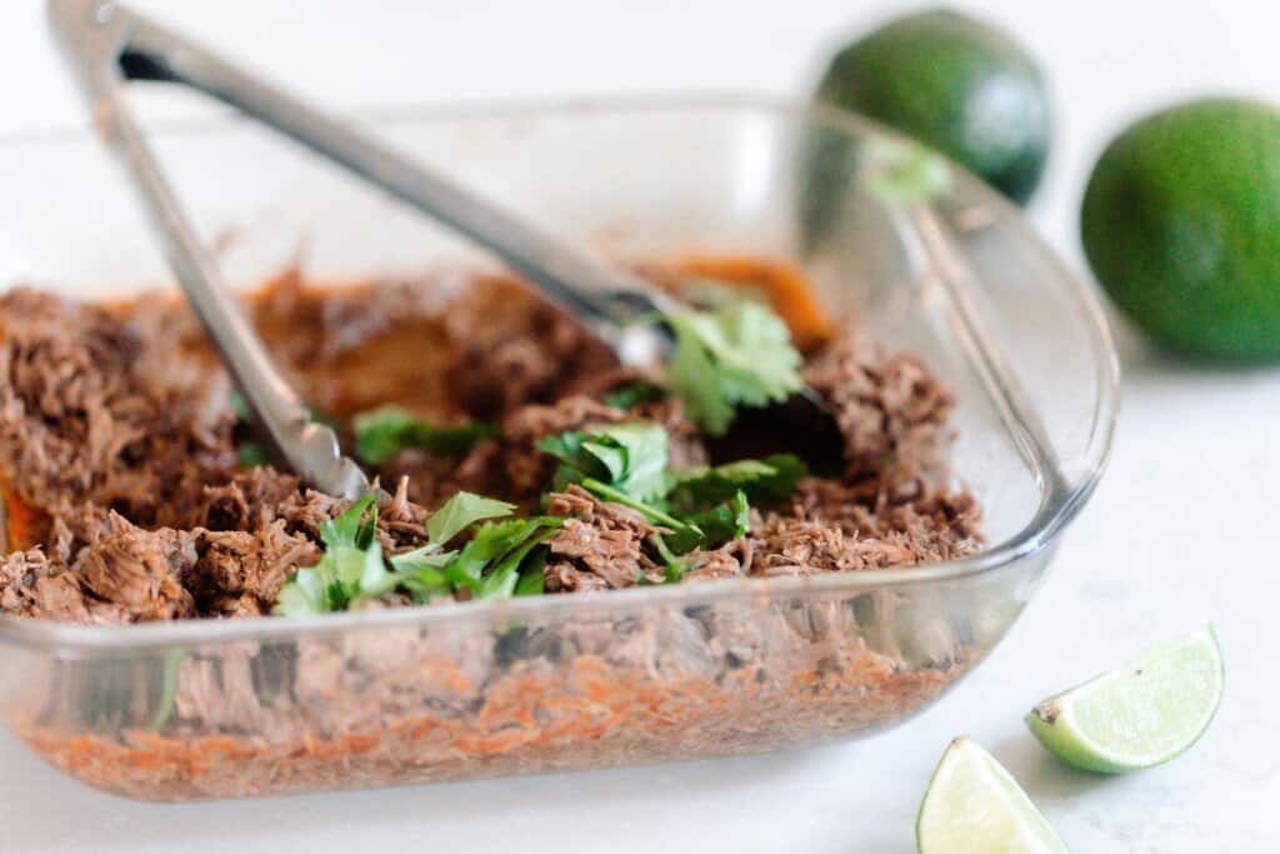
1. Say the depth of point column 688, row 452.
Roughly 57 centimeters.
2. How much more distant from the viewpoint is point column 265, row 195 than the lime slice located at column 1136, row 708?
16 centimeters.
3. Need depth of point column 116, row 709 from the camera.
Roughly 48 centimeters from the viewpoint.
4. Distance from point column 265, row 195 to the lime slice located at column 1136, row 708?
Somewhere around 31 centimeters.
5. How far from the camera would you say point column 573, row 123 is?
About 69 centimeters.
